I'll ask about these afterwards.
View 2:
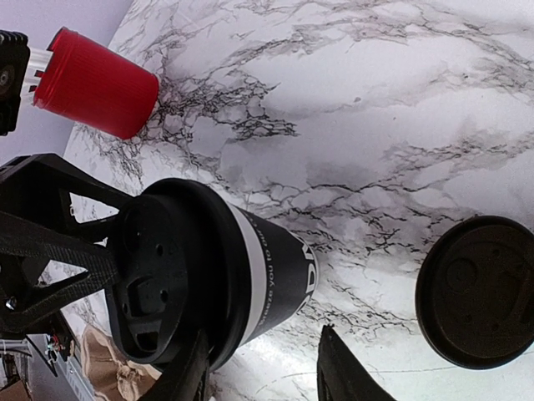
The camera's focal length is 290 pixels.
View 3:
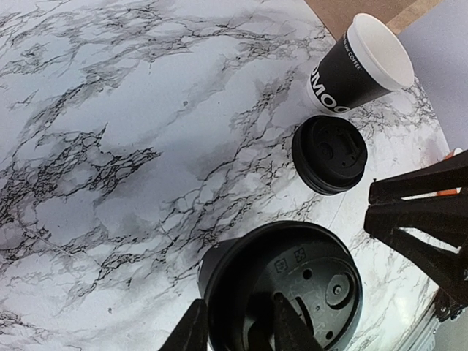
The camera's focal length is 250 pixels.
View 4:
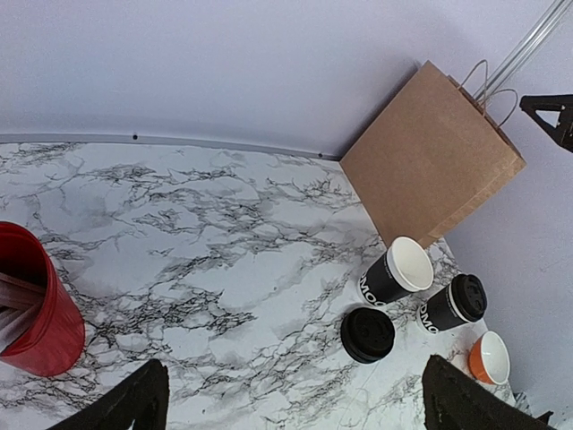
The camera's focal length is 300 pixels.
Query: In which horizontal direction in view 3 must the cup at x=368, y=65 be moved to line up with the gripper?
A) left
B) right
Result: A)
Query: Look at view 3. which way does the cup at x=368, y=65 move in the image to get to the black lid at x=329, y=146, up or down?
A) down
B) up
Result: A)
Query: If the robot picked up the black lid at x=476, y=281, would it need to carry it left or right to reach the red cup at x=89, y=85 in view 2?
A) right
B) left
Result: B)
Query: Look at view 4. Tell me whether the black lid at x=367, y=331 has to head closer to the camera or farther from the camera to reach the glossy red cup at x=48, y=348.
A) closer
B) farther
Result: A)
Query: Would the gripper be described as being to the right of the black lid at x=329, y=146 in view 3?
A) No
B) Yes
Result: A)
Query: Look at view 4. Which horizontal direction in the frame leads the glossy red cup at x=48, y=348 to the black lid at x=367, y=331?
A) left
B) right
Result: B)
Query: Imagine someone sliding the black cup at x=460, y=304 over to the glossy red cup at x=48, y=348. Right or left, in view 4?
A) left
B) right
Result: A)
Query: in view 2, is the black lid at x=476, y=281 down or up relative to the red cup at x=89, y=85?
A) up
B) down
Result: B)
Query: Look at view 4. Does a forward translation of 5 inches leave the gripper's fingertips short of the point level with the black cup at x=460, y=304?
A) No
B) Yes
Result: B)
